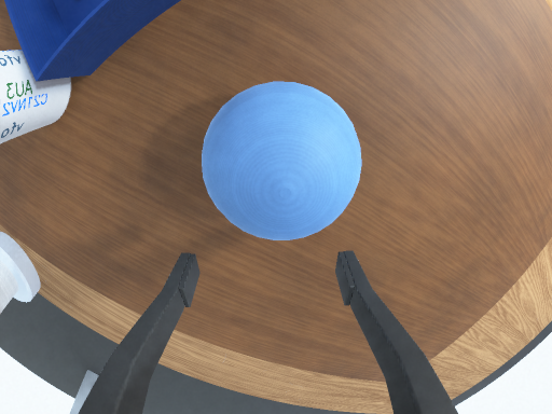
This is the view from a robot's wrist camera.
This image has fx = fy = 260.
Between point (196, 55) and point (328, 339), the one more in the foreground is point (196, 55).
The distance between the camera and the ball seen at (281, 161) comes out to 8.1 cm.
Relative to the camera, point (482, 326) sits at a depth of 26.0 cm.
Along the camera's viewing axis, point (525, 205) is 17.0 cm out.
Along the camera's viewing axis, point (134, 150) is 14.5 cm out.
The picture puts point (496, 295) at a depth of 22.7 cm.
